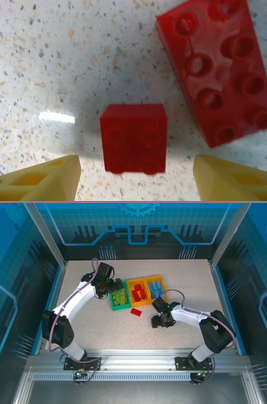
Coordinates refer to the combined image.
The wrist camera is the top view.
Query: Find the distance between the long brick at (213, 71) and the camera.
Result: 6.6 centimeters
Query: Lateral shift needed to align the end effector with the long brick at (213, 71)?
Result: 3.1 centimeters right
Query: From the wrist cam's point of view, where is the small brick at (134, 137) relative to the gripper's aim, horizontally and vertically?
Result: 0.1 centimeters left, 2.4 centimeters up
